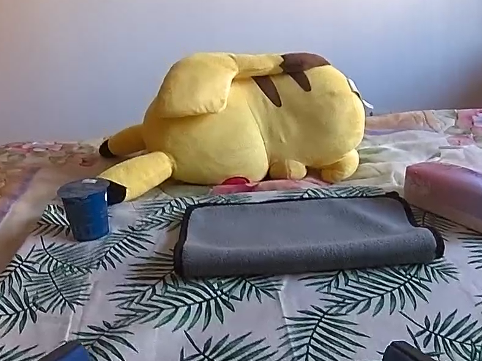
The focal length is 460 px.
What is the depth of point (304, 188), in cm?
72.5
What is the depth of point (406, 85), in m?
1.69
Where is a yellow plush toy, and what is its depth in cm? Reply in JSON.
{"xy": [222, 116], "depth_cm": 70.6}
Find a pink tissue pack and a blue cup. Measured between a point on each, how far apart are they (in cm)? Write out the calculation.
Pink tissue pack: pixel (481, 201), depth ≈ 51.2 cm
Blue cup: pixel (83, 199), depth ≈ 52.7 cm
Difference across the image ≈ 49.0 cm
Depth difference = 52.7 - 51.2 = 1.5 cm
Total distance = sqrt(difference across the image^2 + depth difference^2) = sqrt(49.0^2 + 1.5^2) = 49.0 cm
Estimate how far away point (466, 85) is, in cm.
168.0
